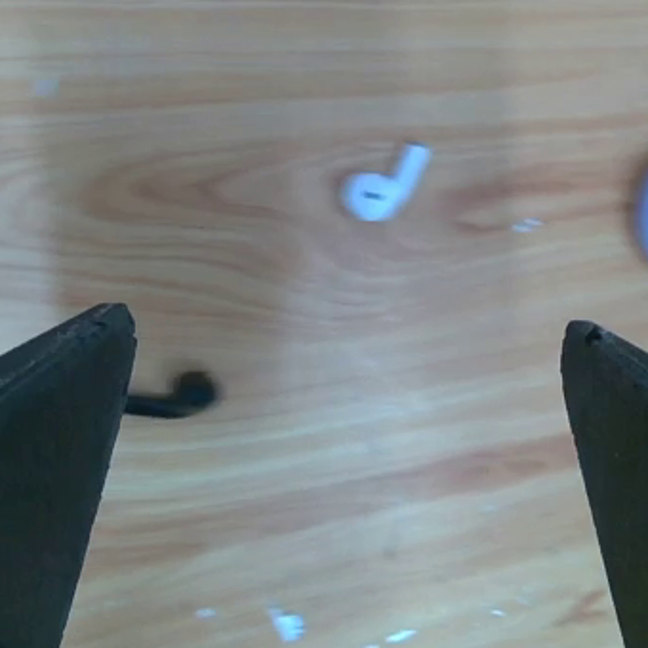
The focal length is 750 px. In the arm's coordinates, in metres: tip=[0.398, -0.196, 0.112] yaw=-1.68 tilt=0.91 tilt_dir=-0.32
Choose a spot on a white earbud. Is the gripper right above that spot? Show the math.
White earbud: at (374, 195)
Spot straight below the gripper: (265, 297)
Gap right in the picture ≈ 0.034 m
Gap up in the picture ≈ 0.034 m
Picture right, in the arm's axes = (cos(yaw), sin(yaw)) = (cos(-1.68), sin(-1.68)) = (-0.109, -0.994)
Picture up, in the arm's axes = (-sin(yaw), cos(yaw)) = (0.994, -0.109)
Move = gap right * picture right + gap up * picture up = 0.034 * (-0.109, -0.994) + 0.034 * (0.994, -0.109) = (0.030, -0.038) m
New position = tip + move = (0.398, -0.196) + (0.030, -0.038) = (0.428, -0.234) m
Distance to move = sqrt(0.030^2 + (-0.038)^2) = 0.048 m
Lined up (within 0.02 m)? 0.048 >= 0.02, so no
